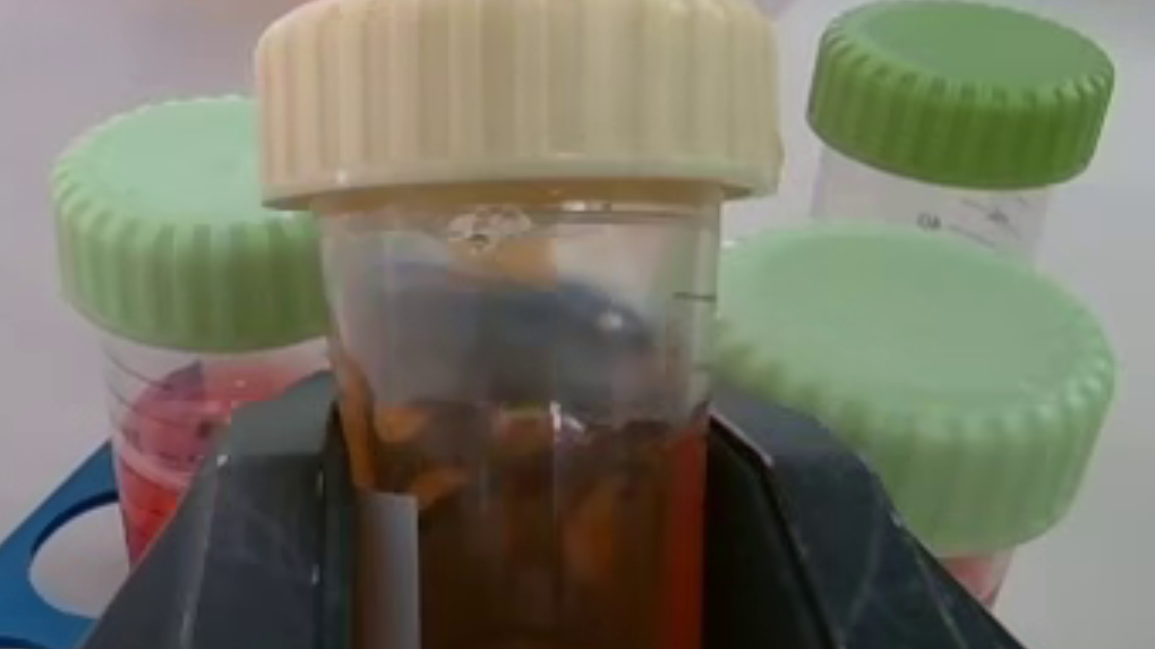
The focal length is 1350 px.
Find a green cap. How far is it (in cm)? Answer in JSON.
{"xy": [942, 355], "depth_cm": 12.6}
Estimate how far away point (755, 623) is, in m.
0.075
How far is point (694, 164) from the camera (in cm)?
7.5
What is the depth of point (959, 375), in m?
0.123
